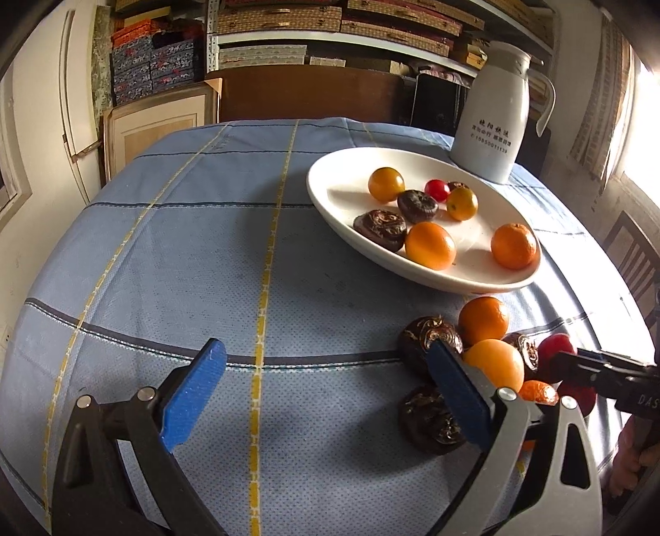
(1) Estimate how far from the lens point <352, 95> is. (in cm) Leave out the unit.
Solution: 94.5
(2) Where along the depth axis is point <174, 373>, counting from the camera in cm? Leave out the unit.
Solution: 8.0
(3) Looking at this photo, what's the depth of point <305, 475> in cm? Leave out the unit.
Solution: 9.6
